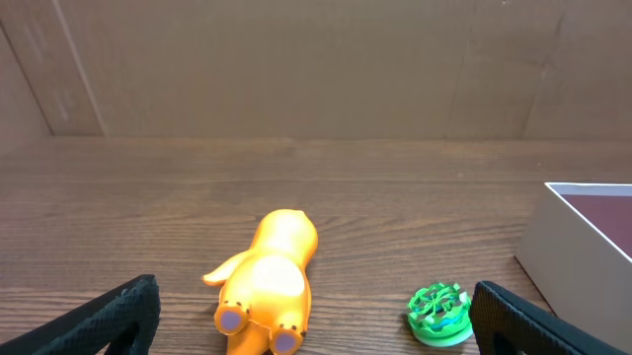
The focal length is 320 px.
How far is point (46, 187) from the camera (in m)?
0.456
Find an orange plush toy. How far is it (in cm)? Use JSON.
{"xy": [262, 315], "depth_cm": 20.9}
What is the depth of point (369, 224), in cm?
38.7
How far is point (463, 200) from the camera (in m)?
0.430
